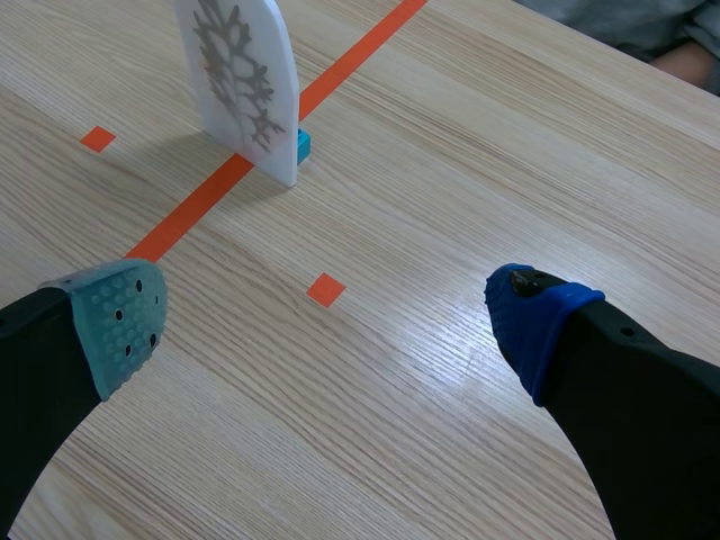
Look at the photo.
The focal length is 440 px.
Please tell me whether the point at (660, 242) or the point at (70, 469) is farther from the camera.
point at (660, 242)
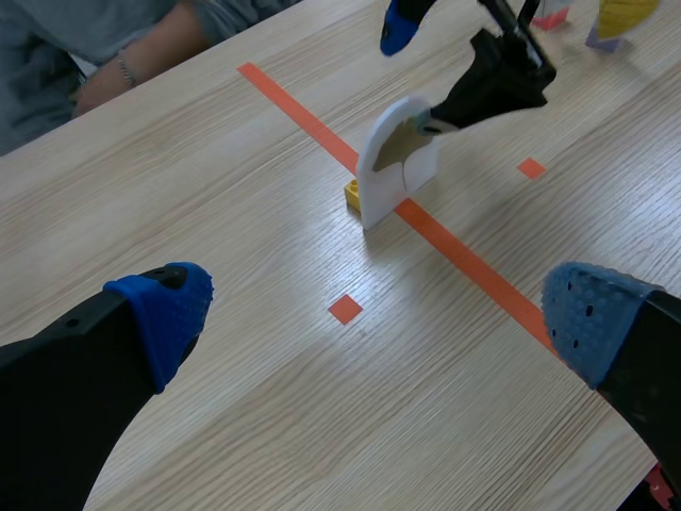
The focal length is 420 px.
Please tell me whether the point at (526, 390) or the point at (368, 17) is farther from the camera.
point at (368, 17)
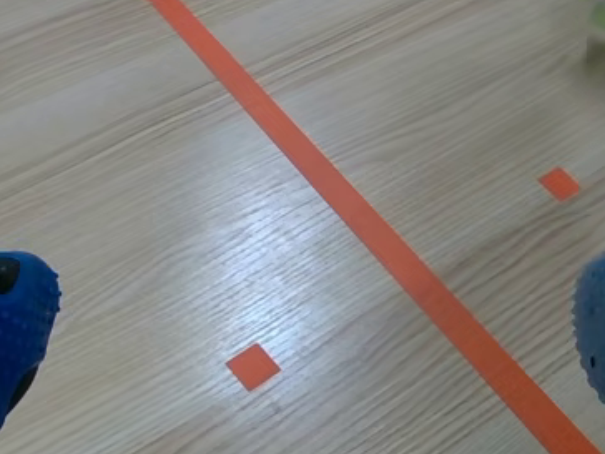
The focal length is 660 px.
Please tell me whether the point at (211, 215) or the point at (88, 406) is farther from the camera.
point at (211, 215)
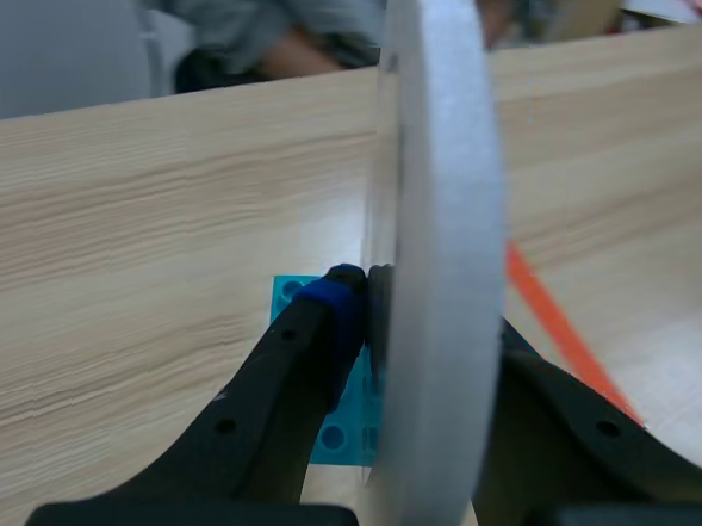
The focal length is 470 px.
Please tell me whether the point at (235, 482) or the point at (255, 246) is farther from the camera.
point at (255, 246)
